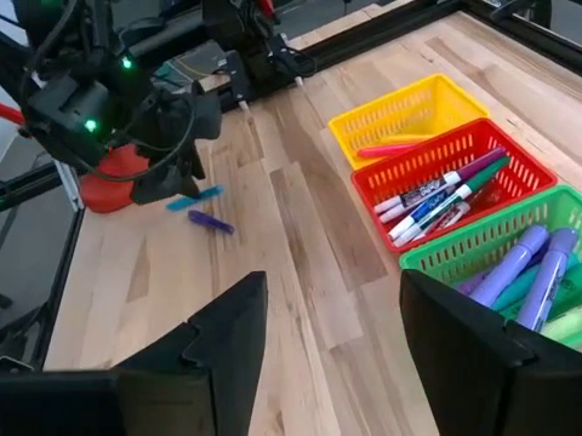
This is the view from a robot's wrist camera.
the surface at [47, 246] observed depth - 2164 mm.
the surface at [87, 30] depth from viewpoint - 347 mm.
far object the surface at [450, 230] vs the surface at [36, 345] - The surface at [36, 345].
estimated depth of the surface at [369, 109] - 483 mm.
